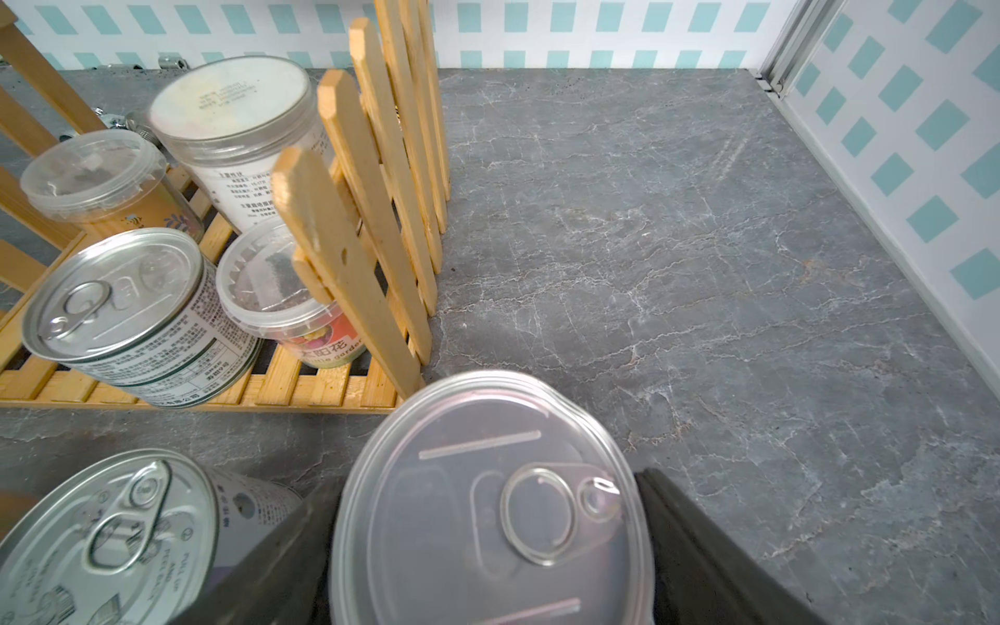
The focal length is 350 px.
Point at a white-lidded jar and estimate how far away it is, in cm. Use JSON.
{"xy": [237, 109], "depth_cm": 19.5}
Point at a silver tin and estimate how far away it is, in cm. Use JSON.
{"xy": [126, 317], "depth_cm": 17.1}
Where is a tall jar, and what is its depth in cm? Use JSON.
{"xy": [95, 183], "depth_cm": 22.5}
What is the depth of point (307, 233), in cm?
9.4
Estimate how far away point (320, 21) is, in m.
0.467
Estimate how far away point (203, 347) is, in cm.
19.0
